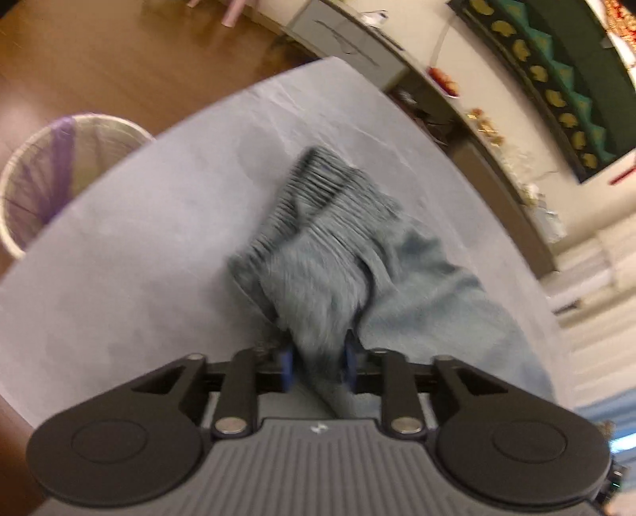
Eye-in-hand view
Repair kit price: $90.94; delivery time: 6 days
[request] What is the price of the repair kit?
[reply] $90.94
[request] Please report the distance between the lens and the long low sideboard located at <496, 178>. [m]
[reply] 1.33
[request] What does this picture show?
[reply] A two-fingered gripper is over a crumpled grey garment on a grey table, with a round bin on the wooden floor to the left and a long cabinet along the wall behind.
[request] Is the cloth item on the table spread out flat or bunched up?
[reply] Partly bunched up
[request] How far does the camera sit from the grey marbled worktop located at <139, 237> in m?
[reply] 0.15
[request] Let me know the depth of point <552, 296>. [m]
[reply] 1.62
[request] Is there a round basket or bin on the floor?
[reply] Yes, on the left
